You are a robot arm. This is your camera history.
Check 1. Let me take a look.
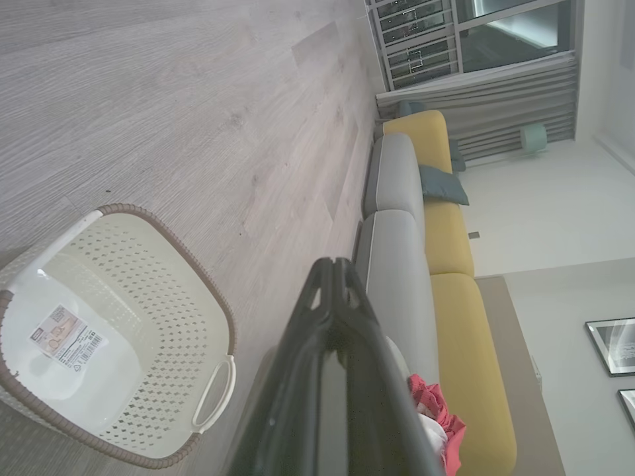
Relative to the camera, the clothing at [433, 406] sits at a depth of seventy-three centimetres.
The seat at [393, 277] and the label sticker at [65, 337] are one hundred thirty centimetres apart.
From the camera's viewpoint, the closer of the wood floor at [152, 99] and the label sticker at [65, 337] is the label sticker.
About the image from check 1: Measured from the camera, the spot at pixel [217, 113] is eighty-six centimetres away.
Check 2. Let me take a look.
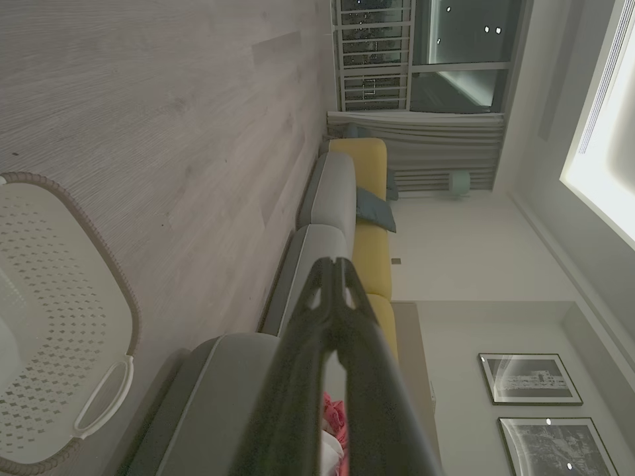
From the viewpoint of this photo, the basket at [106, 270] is forty-seven centimetres away.
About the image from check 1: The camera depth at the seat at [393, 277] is one hundred fifty-four centimetres.
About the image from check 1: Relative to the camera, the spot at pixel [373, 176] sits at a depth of two hundred forty-eight centimetres.
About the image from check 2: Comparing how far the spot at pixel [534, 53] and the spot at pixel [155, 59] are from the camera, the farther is the spot at pixel [534, 53].
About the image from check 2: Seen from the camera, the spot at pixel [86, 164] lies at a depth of sixty centimetres.
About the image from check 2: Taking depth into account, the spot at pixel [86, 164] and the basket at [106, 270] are twenty-six centimetres apart.
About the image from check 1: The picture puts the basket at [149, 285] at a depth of fifty-one centimetres.
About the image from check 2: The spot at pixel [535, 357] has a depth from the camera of two hundred eighty-four centimetres.
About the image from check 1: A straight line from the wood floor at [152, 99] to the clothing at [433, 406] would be ninety-one centimetres long.
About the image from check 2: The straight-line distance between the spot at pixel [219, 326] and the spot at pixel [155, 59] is eighty-one centimetres.
